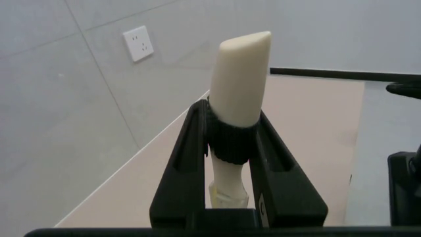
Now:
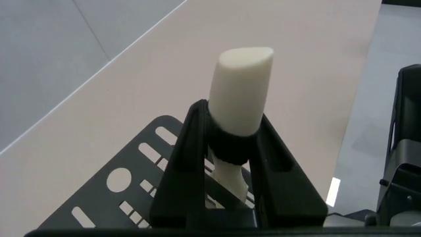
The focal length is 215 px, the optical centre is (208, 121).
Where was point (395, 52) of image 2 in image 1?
[398, 123]
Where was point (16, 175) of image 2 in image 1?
out of view
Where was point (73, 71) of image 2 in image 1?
[111, 159]
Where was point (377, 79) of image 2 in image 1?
[387, 150]
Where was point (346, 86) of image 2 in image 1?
[341, 172]
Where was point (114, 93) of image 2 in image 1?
[143, 178]
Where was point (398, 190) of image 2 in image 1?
out of view
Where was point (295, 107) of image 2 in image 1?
hidden
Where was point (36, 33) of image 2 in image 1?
[91, 134]
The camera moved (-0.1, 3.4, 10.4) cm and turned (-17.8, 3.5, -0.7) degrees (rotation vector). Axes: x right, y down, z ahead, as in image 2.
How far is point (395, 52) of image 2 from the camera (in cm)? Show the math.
Same point in image 1: (398, 123)
Lens distortion: too large to triangulate
Depth ~ 169.3 cm
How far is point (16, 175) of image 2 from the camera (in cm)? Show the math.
Same point in image 1: out of view, so can't triangulate
Depth ~ 40.7 cm
